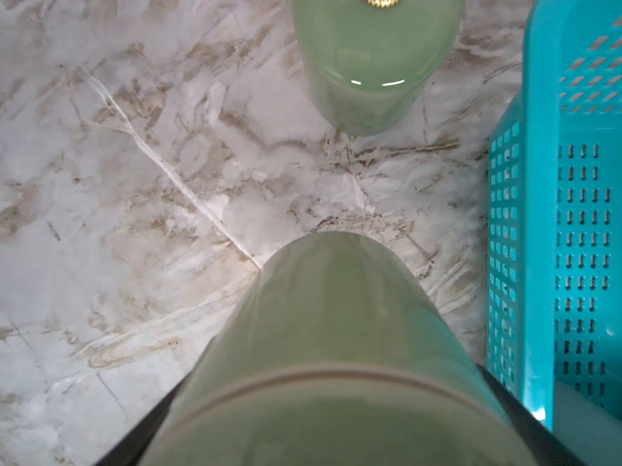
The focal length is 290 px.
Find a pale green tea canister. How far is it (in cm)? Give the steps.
Pixel: (377, 7)
Opposite edges: (298, 43), (452, 43)
Size in pixels = 452 − 298 = 154 px
True size ≈ 7.1 cm
Depth = focal length × true size / size in pixels = 290 × 7.1 / 154 = 13.4 cm
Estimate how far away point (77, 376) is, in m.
0.227
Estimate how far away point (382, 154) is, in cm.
21.8
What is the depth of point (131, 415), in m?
0.227
